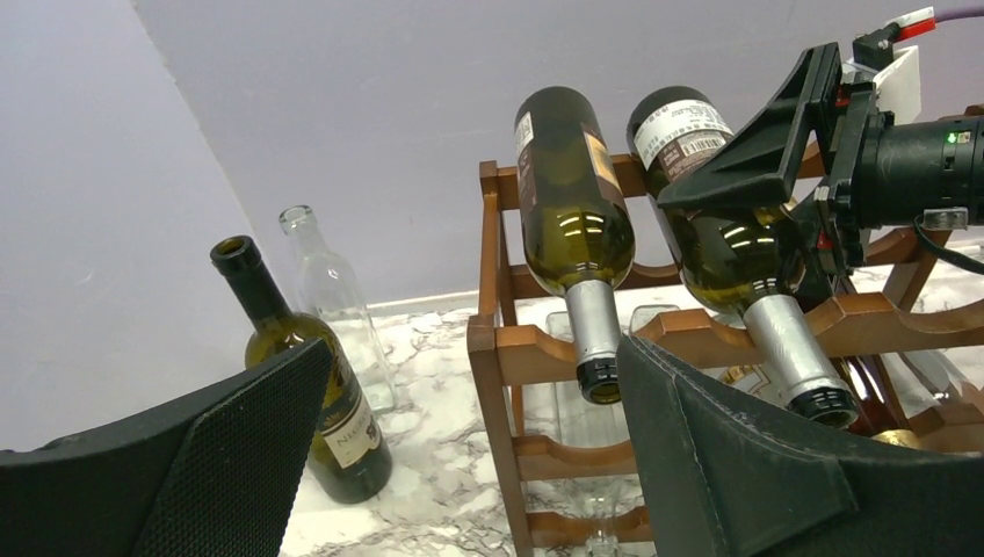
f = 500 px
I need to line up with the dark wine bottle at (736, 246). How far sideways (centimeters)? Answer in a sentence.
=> The horizontal offset in the image from the tool tip to the dark wine bottle at (736, 246) is 14.5 cm right.
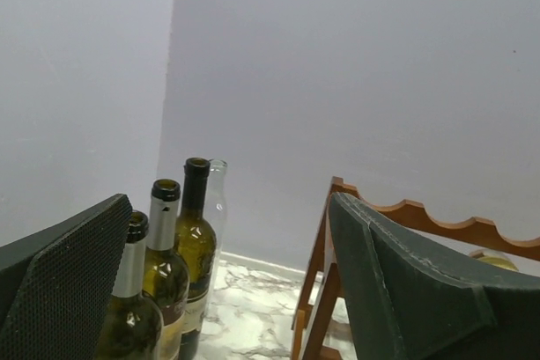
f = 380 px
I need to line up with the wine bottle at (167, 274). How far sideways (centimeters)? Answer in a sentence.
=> The horizontal offset in the image from the tool tip to the wine bottle at (167, 274) is 7.3 cm left.
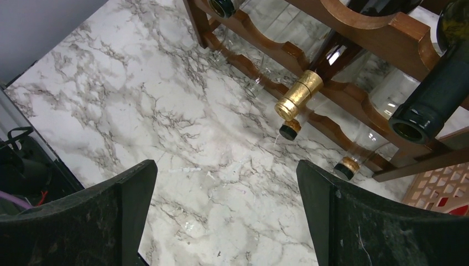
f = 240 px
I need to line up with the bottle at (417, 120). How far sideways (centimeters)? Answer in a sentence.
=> The horizontal offset in the image from the tool tip to the bottle at (417, 120) is 12.8 cm right.
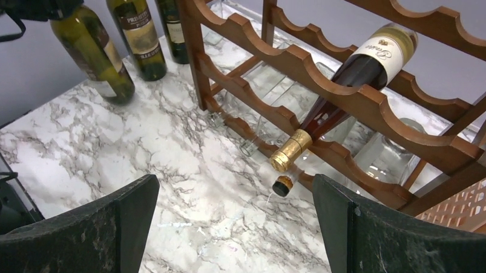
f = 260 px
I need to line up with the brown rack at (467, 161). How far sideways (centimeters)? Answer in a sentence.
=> The horizontal offset in the image from the tool tip to the brown rack at (467, 161) is 20.3 cm right.
